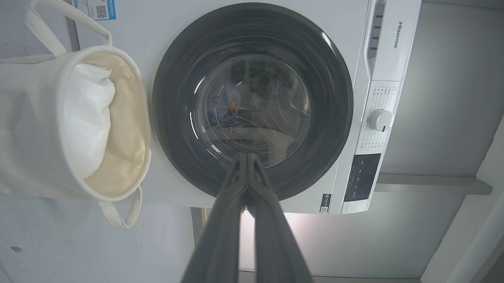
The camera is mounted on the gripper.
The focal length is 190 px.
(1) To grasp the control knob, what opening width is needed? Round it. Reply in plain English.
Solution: To grasp the control knob, the gripper must open about 5 centimetres.
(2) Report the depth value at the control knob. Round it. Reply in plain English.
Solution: The camera is separated from the control knob by 45 centimetres.
